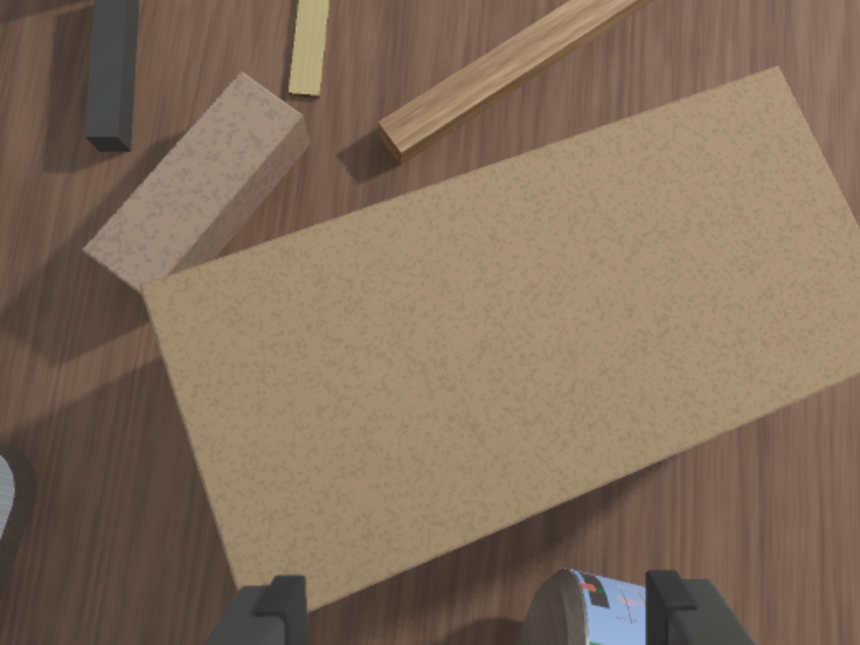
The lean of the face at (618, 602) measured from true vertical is 24 degrees.
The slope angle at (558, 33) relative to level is 0 degrees.
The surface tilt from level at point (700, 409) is 0 degrees.
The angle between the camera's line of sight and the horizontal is 81 degrees.
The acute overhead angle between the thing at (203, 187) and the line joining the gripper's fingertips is 54 degrees.
